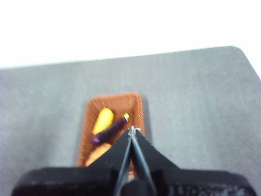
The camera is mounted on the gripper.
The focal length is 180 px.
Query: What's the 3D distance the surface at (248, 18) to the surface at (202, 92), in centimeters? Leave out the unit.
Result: 35.4
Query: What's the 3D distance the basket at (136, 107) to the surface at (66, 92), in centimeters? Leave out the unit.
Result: 33.4
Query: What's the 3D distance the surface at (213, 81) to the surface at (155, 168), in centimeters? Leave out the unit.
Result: 72.3
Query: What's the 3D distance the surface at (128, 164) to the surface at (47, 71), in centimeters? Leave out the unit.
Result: 88.8
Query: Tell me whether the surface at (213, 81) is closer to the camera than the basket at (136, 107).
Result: Nope.
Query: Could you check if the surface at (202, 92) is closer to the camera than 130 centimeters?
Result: Yep.
